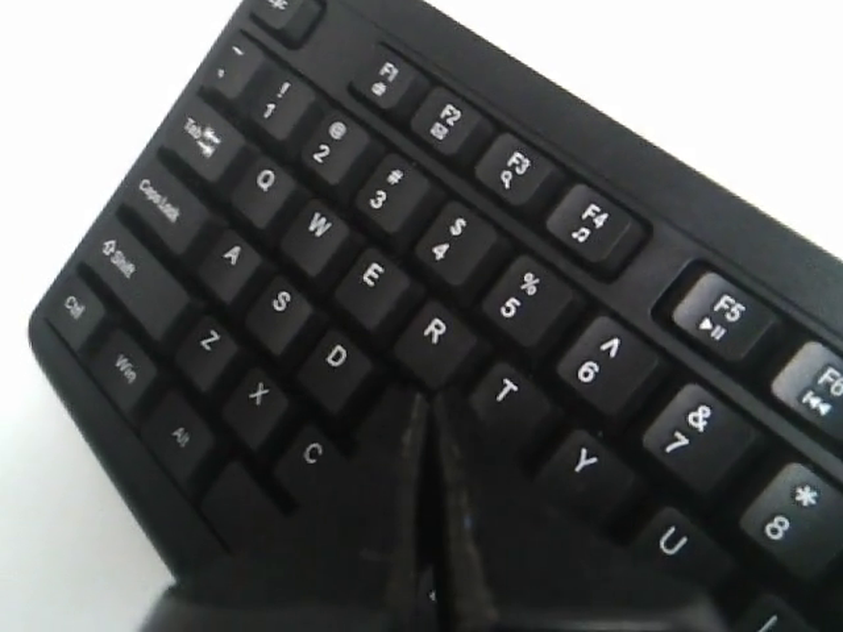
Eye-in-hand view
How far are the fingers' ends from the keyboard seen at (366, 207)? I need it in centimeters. roughly 5.9 centimeters
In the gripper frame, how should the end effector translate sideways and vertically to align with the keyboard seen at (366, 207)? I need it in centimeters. 1.3 centimeters left / 4.0 centimeters up
